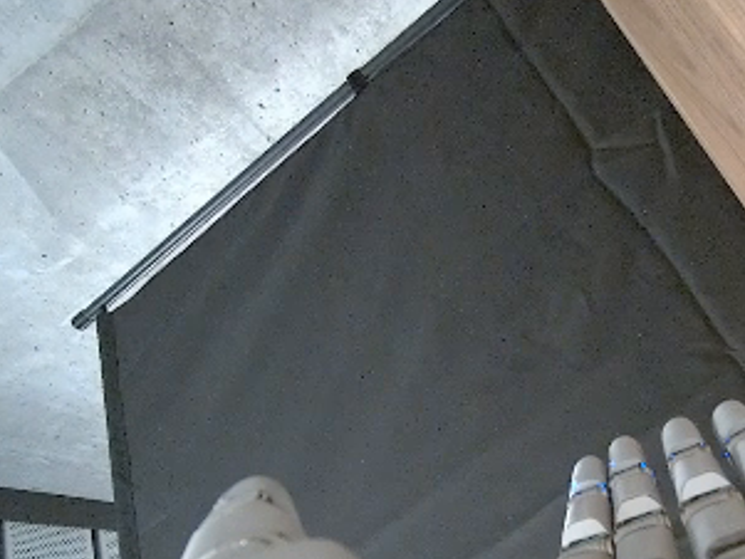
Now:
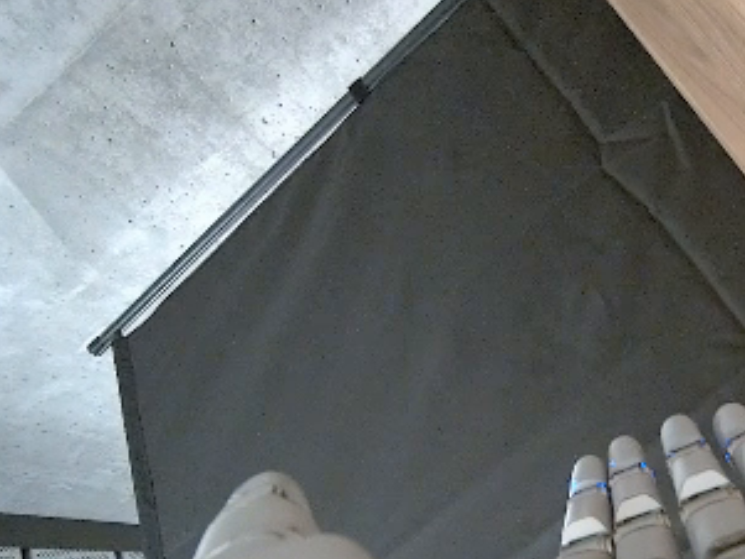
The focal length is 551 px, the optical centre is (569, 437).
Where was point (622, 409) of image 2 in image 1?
[600, 411]
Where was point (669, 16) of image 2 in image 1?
[662, 27]
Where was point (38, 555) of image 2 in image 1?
[12, 528]
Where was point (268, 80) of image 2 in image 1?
[266, 64]
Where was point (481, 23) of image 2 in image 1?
[481, 22]
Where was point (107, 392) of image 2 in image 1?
[89, 367]
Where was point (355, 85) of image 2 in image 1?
[353, 75]
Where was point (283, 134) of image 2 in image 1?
[279, 119]
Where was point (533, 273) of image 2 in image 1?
[519, 272]
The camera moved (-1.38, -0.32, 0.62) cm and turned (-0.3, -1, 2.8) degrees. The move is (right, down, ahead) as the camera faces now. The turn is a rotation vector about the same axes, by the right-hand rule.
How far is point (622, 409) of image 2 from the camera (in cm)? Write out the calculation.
In image 1: (600, 411)
Lens distortion: small
With the camera's turn undone = (600, 411) rotated by (0.3, 1, -2.8) degrees = (608, 406)
Disparity in x = 608 − 622 = -14 px
Pixels from centre = 608 − 569 = 39 px
Depth = (focal length × move right − pixels from centre × move ahead) ÷ disparity = (551 × (-1.38) − 39 × 0.62) ÷ (-14) = (-760.38 − 24.18) ÷ (-14) = -784.56 ÷ (-14) = 56.0 cm
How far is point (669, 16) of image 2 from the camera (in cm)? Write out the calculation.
In image 1: (662, 27)
Lens distortion: small, but non-square pixels can throw off triangulation
Depth ≈ 51.4 cm
